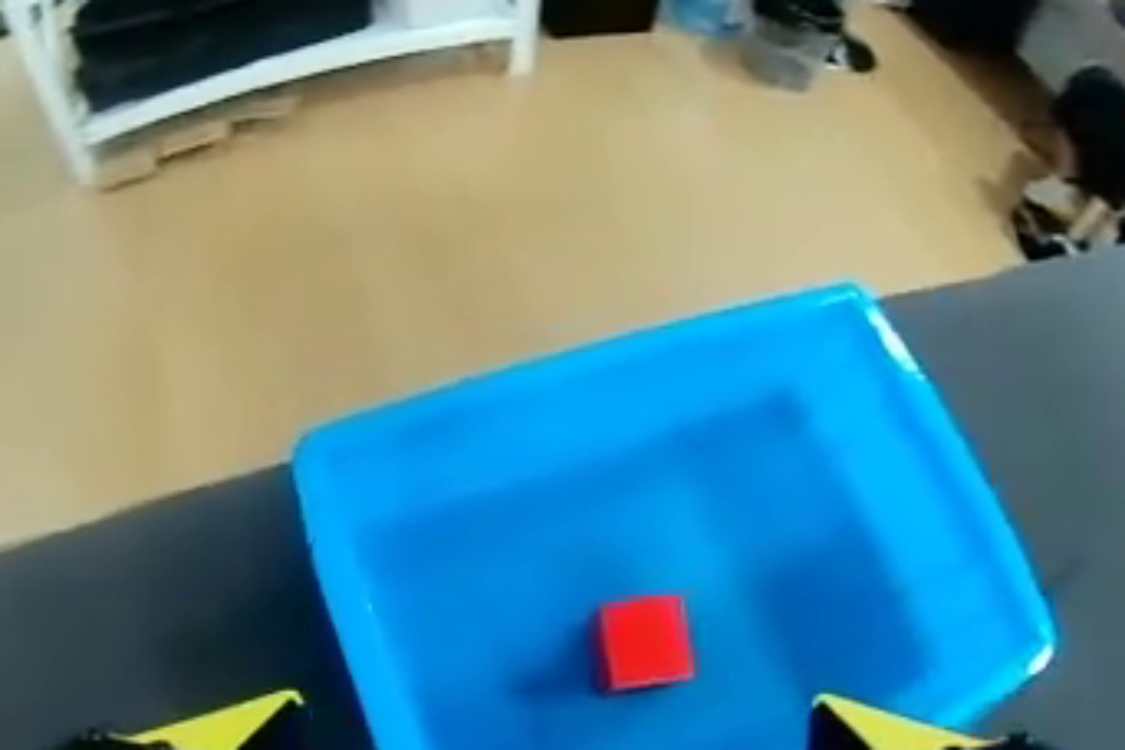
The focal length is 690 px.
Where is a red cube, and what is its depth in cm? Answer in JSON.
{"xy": [646, 646], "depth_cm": 22.5}
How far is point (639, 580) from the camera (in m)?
0.27
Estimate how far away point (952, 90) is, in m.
1.84
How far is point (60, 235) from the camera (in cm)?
119.1
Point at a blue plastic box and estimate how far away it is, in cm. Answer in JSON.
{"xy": [353, 639], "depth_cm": 17.9}
